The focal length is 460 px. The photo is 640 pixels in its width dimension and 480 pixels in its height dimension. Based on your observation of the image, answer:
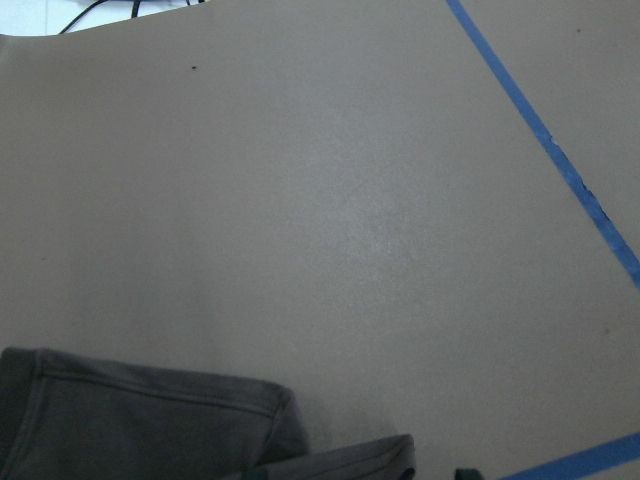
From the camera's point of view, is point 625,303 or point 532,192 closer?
point 625,303

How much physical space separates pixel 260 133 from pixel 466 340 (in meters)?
0.19

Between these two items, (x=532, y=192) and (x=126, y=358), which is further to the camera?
(x=532, y=192)

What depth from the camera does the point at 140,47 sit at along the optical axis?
0.37m

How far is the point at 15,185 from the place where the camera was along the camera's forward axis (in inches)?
12.14

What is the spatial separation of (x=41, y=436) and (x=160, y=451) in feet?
0.20

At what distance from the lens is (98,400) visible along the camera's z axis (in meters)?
0.24

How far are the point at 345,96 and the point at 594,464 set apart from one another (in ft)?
0.86

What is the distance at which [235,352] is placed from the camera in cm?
24.6

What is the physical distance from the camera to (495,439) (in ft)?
0.72

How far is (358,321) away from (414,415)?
0.06 m

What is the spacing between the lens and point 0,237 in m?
0.29

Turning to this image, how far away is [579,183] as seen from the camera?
11.30 inches

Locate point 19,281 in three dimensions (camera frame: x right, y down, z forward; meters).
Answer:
(-0.179, 0.025, 0.273)

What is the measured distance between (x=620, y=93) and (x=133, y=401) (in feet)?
1.20

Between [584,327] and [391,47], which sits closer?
[584,327]

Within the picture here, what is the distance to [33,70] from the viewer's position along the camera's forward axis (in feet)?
1.19

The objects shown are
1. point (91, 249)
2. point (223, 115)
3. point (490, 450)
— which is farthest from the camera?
point (223, 115)

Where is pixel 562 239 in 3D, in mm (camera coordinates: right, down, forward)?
(140, 1, 269)

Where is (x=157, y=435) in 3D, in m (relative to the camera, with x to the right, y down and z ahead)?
(-0.080, 0.097, 0.227)

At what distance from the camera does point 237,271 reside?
0.883 feet

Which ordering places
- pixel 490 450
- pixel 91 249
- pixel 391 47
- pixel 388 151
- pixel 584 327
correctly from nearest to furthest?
1. pixel 490 450
2. pixel 584 327
3. pixel 91 249
4. pixel 388 151
5. pixel 391 47

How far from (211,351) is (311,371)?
2.15 inches
